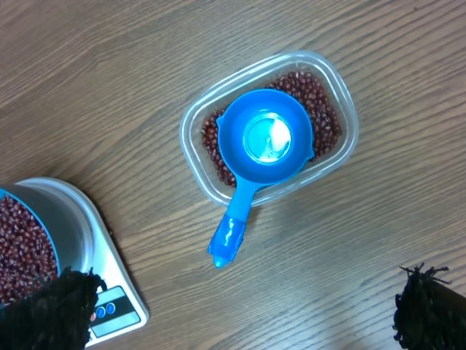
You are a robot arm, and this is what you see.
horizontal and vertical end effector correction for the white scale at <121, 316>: 16cm left, 25cm down
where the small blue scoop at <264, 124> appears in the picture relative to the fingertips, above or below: above
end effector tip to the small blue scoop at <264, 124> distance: 24cm
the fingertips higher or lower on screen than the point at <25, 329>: higher
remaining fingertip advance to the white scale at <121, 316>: 21cm
